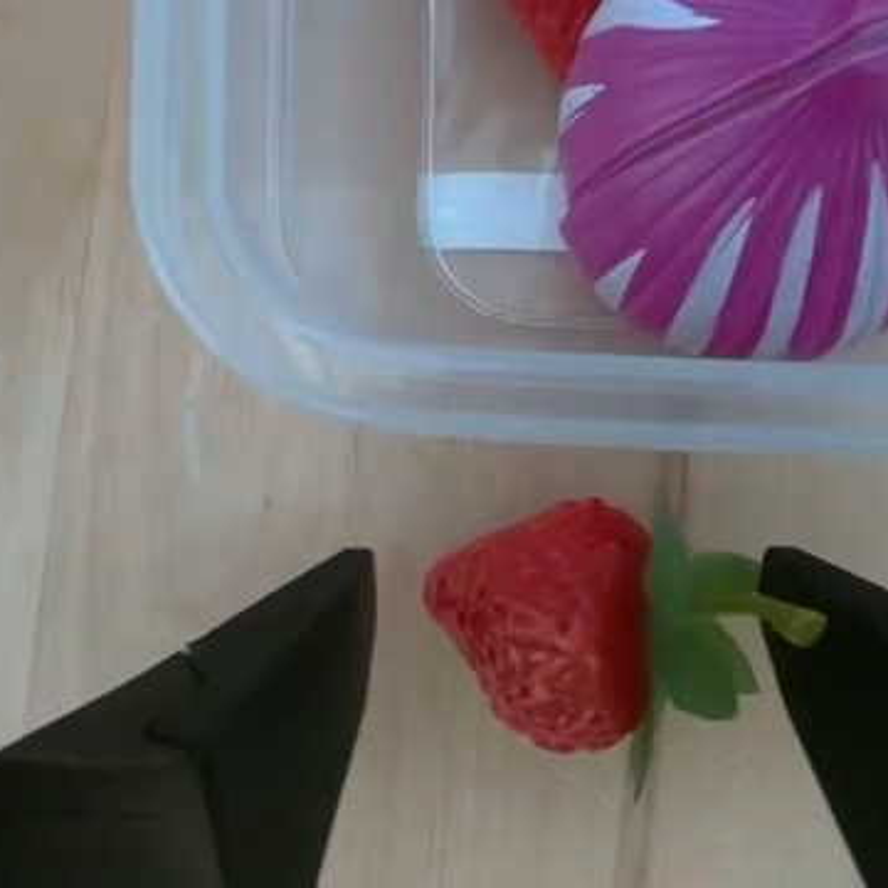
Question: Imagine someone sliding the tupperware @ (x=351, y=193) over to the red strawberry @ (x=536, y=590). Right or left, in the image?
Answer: Right

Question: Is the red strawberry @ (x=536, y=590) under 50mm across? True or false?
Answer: True

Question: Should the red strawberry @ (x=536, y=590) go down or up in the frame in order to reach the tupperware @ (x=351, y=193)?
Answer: Up

